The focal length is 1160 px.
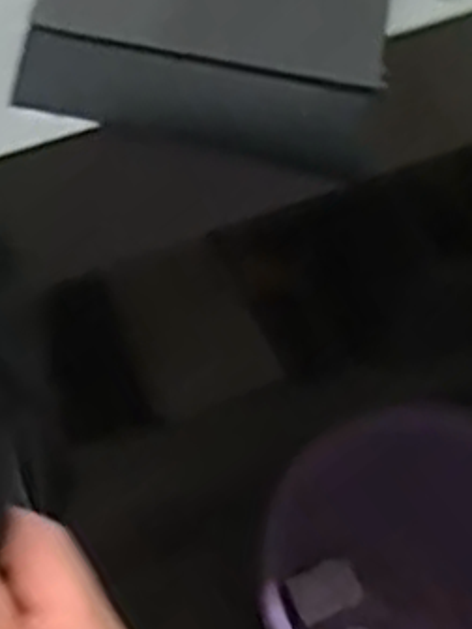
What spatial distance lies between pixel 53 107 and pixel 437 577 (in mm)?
764

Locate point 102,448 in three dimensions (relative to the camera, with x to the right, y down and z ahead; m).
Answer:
(-0.116, 0.117, 0.993)

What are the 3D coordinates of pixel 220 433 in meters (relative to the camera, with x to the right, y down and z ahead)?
(-0.014, 0.104, 1.002)

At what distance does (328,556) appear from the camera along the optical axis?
3.690 feet

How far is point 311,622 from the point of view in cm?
112.1

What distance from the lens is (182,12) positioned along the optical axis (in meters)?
0.53

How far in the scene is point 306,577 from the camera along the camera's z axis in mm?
1125

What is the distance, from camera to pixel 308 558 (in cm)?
112.4

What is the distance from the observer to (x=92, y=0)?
0.52 meters

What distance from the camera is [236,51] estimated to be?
20.69 inches

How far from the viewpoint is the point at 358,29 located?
53.9 centimetres

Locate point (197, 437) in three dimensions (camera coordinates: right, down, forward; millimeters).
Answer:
(-34, 108, 1005)

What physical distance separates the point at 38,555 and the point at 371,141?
1.057 feet

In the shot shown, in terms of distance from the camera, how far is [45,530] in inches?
13.76
